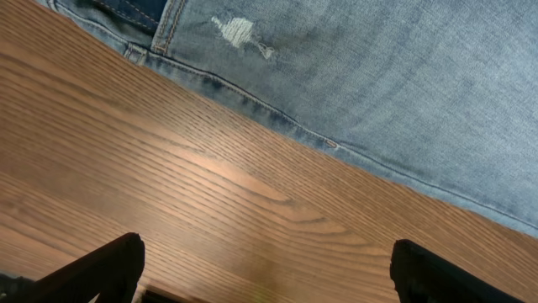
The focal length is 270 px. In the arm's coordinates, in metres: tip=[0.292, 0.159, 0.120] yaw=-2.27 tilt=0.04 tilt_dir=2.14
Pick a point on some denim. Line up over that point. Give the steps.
Denim: pixel (392, 81)
Going straight down, the gripper lands at: (271, 116)
Offset right in the picture ≈ 0.087 m
Offset up in the picture ≈ 0.029 m
Picture right, in the arm's axes = (cos(yaw), sin(yaw)) = (cos(-2.27), sin(-2.27)) = (-0.644, -0.765)
Picture up, in the arm's axes = (-sin(yaw), cos(yaw)) = (0.765, -0.644)
Move = offset right × picture right + offset up × picture up = 0.087 × (-0.644, -0.765) + 0.029 × (0.765, -0.644) = (-0.034, -0.085) m
Target = tip + move = (0.292, 0.159) + (-0.034, -0.085) = (0.258, 0.074) m
Distance to move = √((-0.034)² + (-0.085)²) = 0.092 m
Already lined up (within 0.02 m)? 0.092 ≥ 0.02, so no
